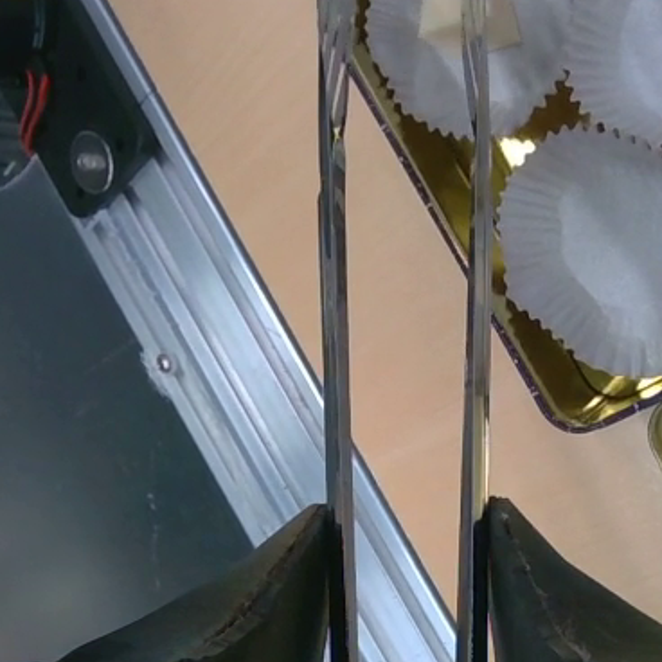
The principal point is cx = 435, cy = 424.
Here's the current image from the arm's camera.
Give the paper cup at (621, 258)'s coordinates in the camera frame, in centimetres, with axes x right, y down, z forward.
(6.2, -5.5, 23.6)
